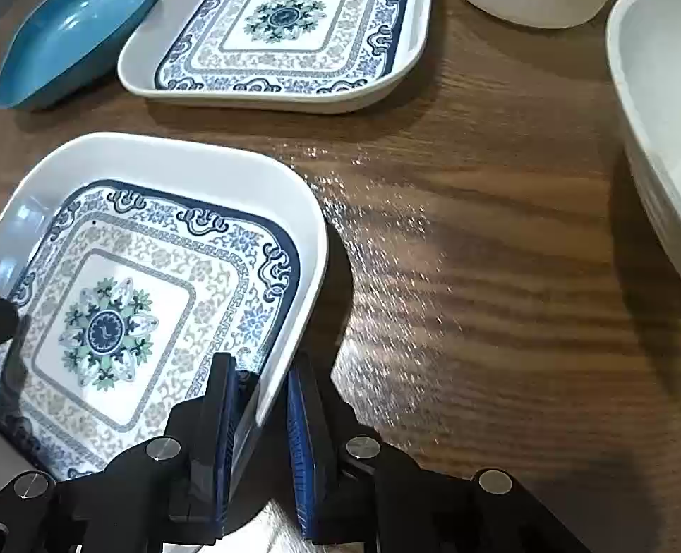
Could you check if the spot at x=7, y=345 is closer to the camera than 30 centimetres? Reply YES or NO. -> YES
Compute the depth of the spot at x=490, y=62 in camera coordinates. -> It's about 17 centimetres away.
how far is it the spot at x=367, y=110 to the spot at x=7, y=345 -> Straight line: 18 centimetres.
